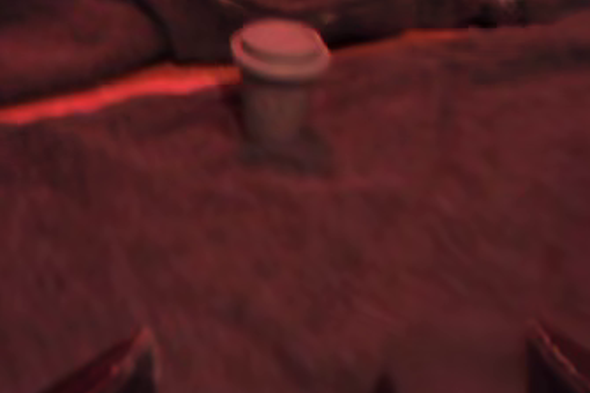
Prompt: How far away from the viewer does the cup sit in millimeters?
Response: 277 millimetres

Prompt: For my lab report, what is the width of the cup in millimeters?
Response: 29 millimetres

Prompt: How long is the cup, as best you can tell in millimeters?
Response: 44 millimetres

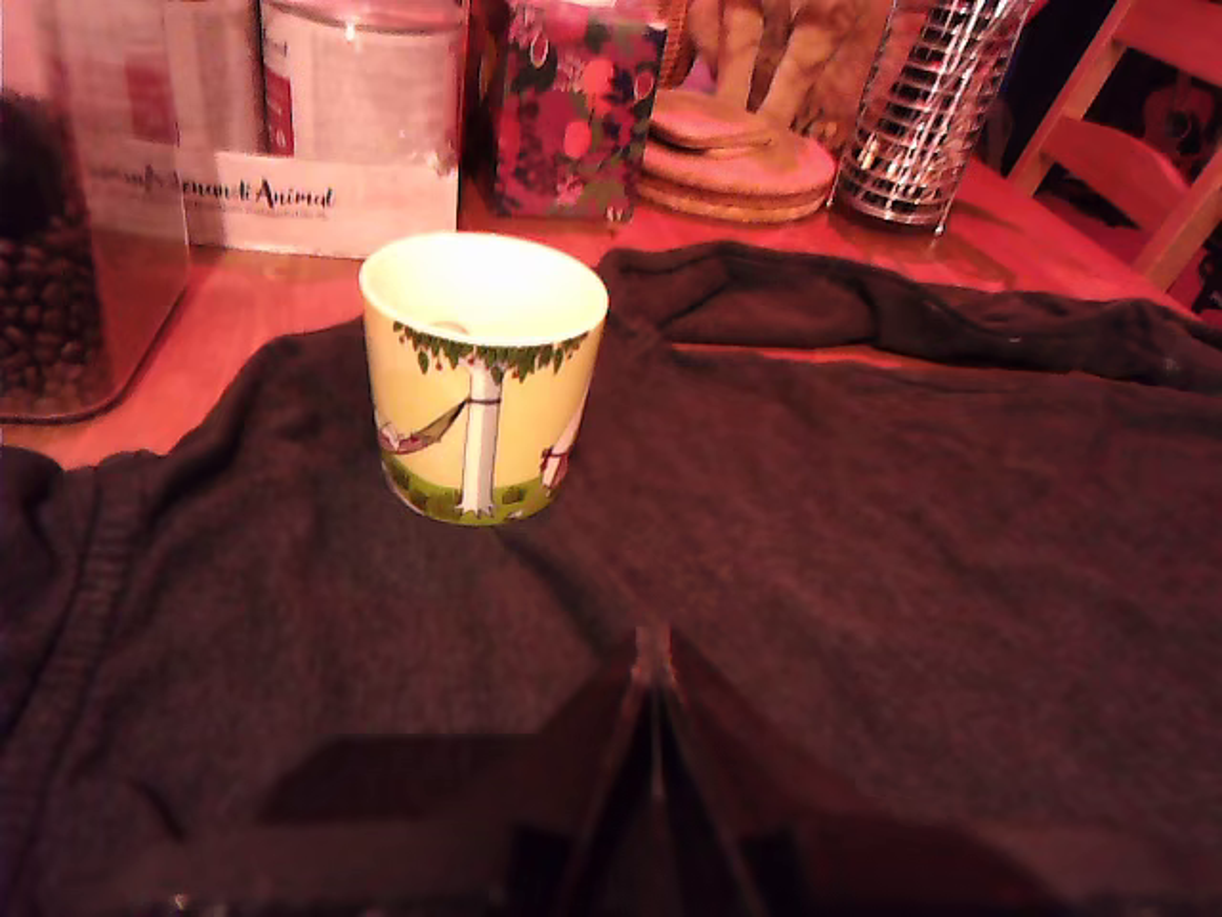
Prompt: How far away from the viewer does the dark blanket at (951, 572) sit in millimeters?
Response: 331 millimetres

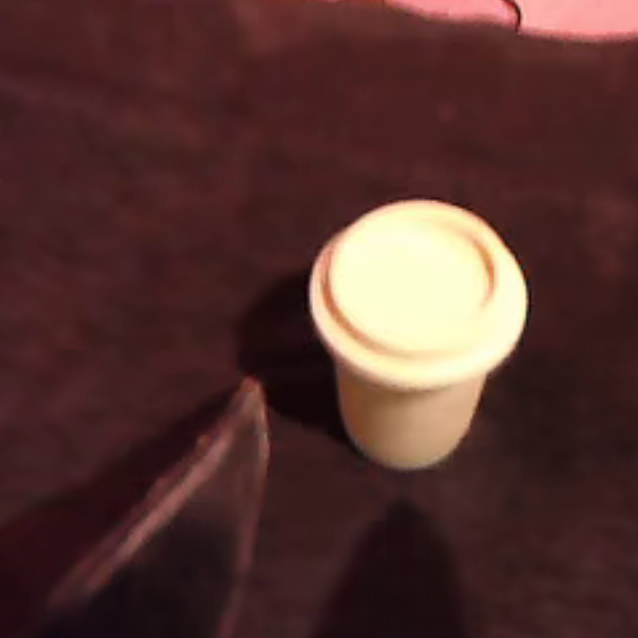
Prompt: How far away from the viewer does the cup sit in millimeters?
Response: 199 millimetres

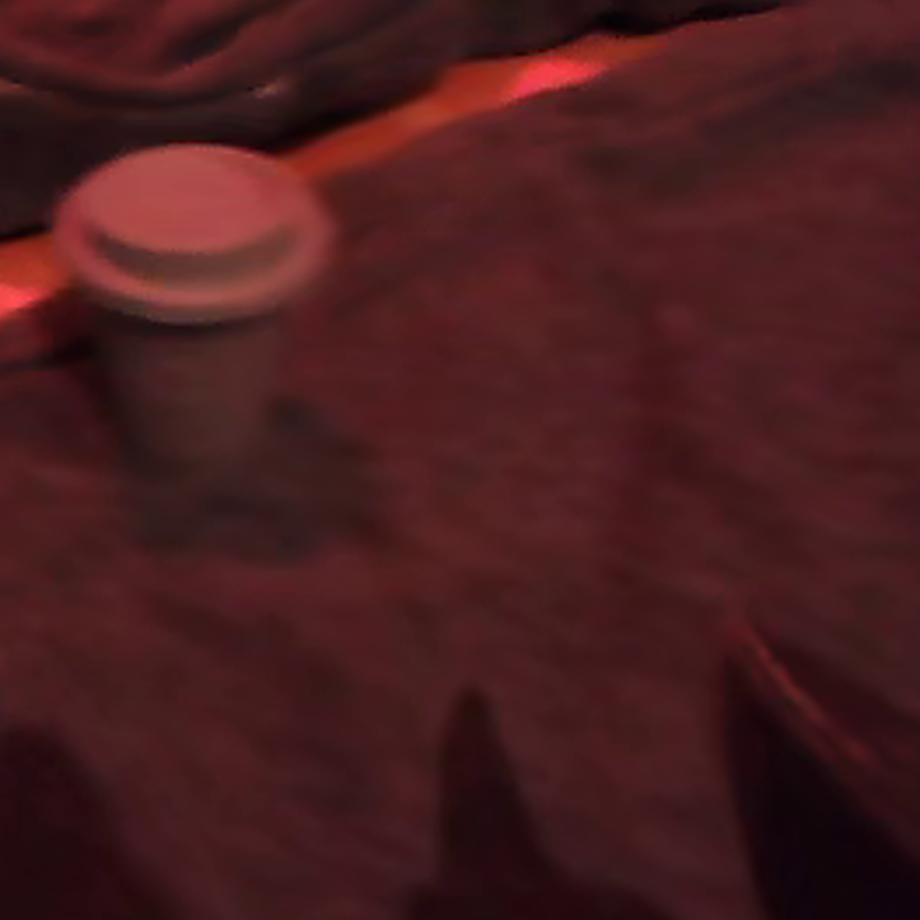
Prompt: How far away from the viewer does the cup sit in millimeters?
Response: 201 millimetres

